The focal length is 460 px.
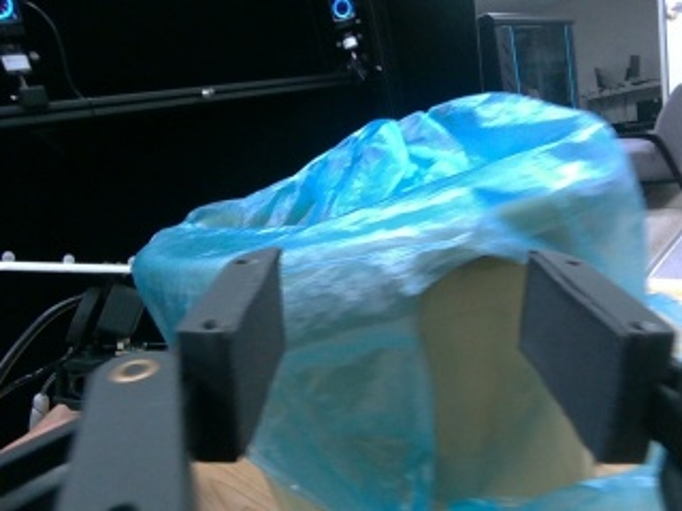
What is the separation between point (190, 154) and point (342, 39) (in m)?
0.630

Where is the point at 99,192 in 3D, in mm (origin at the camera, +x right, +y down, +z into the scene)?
(-570, -149, 1120)

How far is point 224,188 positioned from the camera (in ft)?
4.267

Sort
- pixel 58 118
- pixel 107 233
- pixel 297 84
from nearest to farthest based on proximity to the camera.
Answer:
pixel 58 118 < pixel 107 233 < pixel 297 84

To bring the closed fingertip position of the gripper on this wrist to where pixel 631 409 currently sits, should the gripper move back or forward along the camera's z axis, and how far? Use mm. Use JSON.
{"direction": "back", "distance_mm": 42}

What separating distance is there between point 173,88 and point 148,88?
63mm

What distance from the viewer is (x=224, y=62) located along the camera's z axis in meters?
1.273

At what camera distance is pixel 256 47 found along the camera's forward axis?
1.337m

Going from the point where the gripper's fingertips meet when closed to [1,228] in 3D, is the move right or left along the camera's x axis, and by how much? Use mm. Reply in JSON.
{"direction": "left", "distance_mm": 751}

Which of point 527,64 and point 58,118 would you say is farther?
point 527,64

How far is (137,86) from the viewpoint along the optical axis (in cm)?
112.1

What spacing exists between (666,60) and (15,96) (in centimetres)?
487.0

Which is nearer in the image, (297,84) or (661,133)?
(297,84)

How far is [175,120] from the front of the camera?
1191mm

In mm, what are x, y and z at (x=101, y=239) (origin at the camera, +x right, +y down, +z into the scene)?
(-576, -39, 1143)

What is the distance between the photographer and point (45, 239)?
108.5 centimetres

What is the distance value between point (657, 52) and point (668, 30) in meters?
0.240

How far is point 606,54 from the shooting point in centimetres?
439.7

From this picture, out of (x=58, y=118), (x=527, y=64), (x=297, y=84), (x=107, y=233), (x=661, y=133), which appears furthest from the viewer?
(x=661, y=133)

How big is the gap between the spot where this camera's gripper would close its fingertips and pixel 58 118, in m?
1.081

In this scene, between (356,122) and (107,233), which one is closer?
(107,233)

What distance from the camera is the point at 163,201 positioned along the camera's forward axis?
3.962ft

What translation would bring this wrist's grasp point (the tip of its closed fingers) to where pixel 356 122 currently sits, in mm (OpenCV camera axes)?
(41, -455, 1445)

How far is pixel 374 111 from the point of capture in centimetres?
157.8

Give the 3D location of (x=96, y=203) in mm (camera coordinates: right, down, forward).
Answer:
(-575, -123, 1121)

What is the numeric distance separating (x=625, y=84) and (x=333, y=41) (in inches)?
162.44

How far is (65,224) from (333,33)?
96.5cm
